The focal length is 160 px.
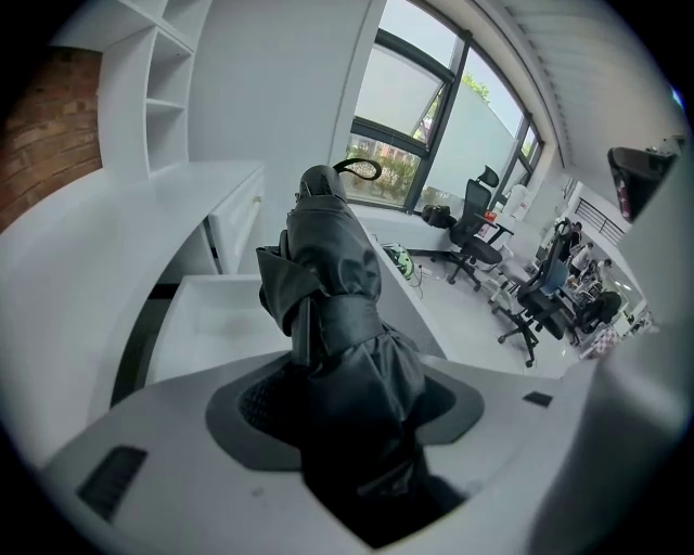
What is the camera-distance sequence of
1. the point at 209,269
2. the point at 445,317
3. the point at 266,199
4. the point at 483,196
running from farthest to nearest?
the point at 483,196 > the point at 445,317 > the point at 266,199 > the point at 209,269

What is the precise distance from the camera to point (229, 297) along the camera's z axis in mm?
251

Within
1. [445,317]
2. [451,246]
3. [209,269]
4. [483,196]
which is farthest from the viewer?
[451,246]

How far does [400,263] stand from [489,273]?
1919 millimetres

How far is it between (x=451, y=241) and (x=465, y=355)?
125.3cm

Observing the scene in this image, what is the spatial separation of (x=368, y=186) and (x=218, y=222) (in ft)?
4.919

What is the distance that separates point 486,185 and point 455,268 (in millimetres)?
1113

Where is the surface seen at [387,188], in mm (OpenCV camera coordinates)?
(399, -879, 1491)

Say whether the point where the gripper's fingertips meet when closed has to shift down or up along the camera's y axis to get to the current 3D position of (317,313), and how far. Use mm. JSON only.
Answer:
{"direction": "up", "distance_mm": 33}

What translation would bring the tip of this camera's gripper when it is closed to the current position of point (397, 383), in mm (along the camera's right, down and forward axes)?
(16, -2, -42)

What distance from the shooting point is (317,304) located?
0.088 meters

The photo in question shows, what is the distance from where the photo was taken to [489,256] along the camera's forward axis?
125.4 cm

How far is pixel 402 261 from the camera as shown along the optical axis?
3.878ft

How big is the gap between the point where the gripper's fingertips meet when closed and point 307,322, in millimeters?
49

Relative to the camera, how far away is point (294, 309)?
0.302 feet

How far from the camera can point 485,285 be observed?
169.0 cm

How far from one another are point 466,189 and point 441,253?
0.836m

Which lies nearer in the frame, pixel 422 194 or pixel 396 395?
pixel 396 395

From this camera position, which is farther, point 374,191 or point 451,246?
point 451,246

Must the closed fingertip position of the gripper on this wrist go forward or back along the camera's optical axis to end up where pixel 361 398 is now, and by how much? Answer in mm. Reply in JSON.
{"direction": "back", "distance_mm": 47}

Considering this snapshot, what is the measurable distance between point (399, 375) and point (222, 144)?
3.834 ft

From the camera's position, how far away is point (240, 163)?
518 millimetres

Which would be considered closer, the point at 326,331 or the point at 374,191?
the point at 326,331

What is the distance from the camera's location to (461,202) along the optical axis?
1.830 metres

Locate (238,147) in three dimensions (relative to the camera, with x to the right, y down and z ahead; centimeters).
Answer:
(-60.3, -70.6, 65.9)

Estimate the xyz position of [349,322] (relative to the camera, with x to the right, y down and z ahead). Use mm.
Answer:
(1, 25, 84)

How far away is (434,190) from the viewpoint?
1.605 meters
